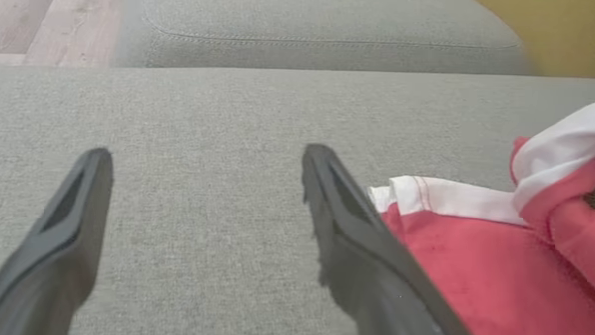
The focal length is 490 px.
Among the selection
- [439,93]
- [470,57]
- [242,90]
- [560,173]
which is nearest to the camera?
[560,173]

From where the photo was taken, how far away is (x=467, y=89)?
0.461 meters

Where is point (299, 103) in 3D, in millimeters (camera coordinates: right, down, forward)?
(1, -50, 386)

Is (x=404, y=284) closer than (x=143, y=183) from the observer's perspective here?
Yes

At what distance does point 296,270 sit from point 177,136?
12.7 centimetres

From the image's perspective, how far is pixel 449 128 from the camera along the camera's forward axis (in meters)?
0.382

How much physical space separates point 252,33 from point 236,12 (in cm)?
4.0

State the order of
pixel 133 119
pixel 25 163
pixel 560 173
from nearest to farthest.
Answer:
pixel 560 173
pixel 25 163
pixel 133 119

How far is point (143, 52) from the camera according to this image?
0.581m

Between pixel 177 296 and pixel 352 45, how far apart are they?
0.473 m

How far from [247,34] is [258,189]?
350mm

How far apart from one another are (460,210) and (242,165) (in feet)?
0.401

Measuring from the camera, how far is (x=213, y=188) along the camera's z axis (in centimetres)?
28.2

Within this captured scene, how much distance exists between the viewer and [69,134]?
30.4cm

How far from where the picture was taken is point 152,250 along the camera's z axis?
23.8cm

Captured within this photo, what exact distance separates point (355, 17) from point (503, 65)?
0.215 metres

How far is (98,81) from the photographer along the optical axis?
0.379 meters

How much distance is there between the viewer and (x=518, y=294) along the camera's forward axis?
0.780 feet

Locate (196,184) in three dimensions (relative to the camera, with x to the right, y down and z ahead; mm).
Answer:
(-59, 10, 282)

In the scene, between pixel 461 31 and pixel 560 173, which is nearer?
pixel 560 173

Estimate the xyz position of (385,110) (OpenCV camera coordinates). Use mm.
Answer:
(67, -45, 396)

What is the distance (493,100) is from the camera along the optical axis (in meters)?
0.443

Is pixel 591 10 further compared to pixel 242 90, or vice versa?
pixel 591 10
